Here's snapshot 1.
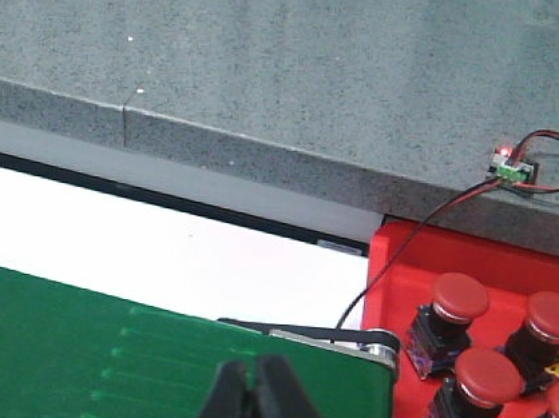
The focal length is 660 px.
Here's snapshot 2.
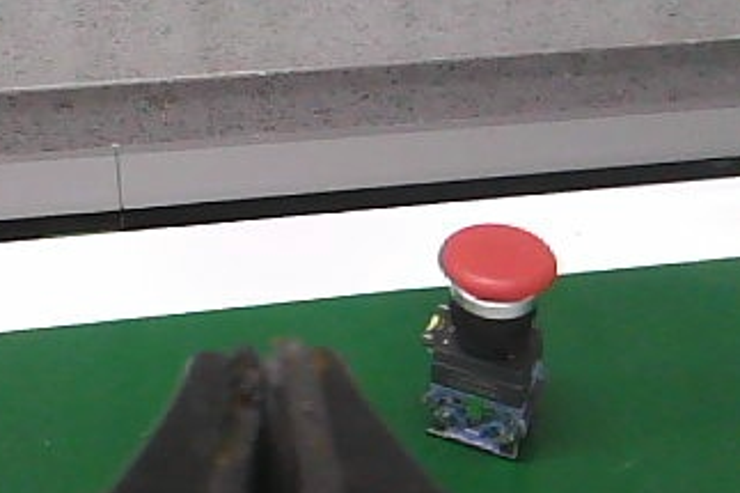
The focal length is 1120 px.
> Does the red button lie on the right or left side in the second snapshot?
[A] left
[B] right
B
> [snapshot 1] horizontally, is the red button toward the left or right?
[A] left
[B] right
B
